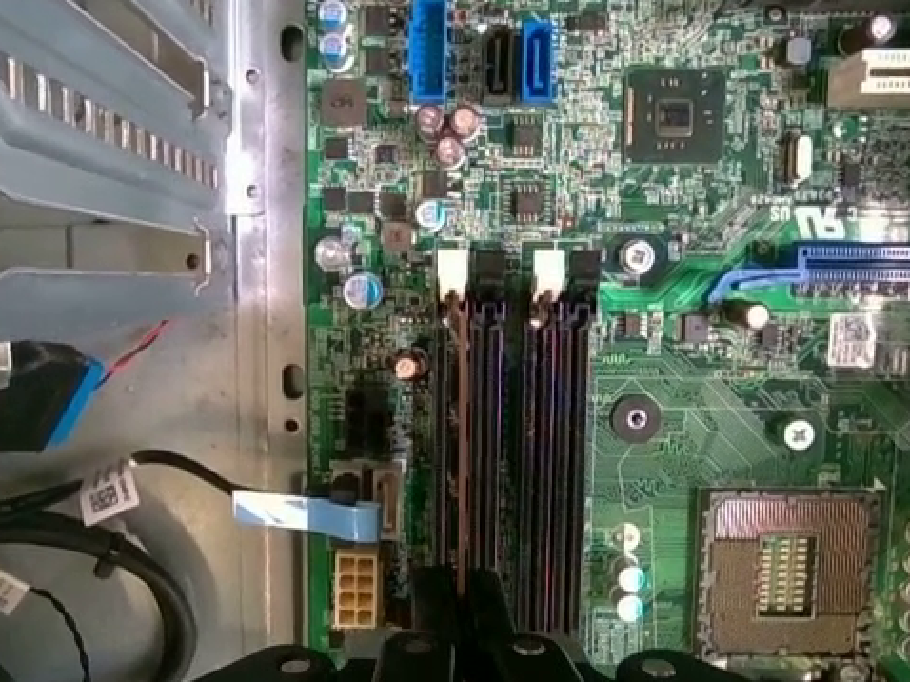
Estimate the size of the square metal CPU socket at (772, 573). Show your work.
Real size ≈ 4.3 cm
Edge pixels: (699, 573), (870, 573)
Apparent size = 870 − 699 = 171 px
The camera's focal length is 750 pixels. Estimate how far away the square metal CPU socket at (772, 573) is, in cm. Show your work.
Distance from the camera = focal length × real size ÷ apparent size = 750 × 4.3 ÷ 171 = 18.9 cm
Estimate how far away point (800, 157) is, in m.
0.175
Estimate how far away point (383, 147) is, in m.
0.179
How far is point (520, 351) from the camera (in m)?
0.179
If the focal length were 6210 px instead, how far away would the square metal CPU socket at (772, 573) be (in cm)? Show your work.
Distance from the camera = focal length × real size ÷ apparent size = 6210 × 4.3 ÷ 171 = 156.2 cm
